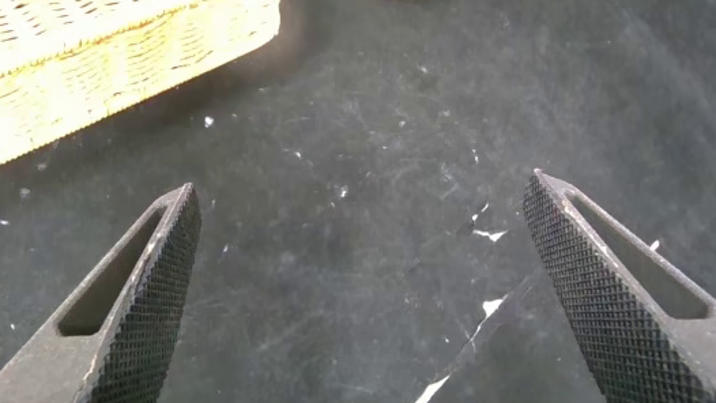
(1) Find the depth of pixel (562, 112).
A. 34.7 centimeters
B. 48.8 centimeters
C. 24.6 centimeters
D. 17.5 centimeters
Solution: A. 34.7 centimeters
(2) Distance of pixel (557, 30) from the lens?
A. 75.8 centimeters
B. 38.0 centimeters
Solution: B. 38.0 centimeters
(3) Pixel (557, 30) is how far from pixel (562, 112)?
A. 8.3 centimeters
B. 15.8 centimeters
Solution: A. 8.3 centimeters
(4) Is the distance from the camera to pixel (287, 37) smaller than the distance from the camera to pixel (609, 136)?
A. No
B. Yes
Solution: B. Yes
